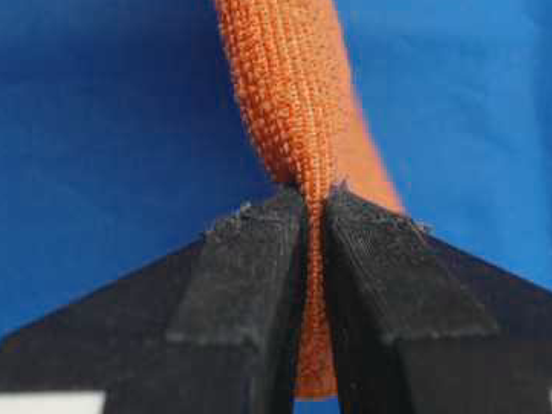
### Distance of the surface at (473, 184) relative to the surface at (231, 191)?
Close to 7.9 cm.

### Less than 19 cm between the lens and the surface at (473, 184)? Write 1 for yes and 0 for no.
0

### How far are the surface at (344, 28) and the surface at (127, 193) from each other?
Around 9.2 cm, point to point.

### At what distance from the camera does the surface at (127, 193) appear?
I'd say 31.9 cm.

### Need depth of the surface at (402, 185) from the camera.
Estimated at 31.9 cm.

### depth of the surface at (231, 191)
The camera is 31.8 cm from the surface at (231, 191).

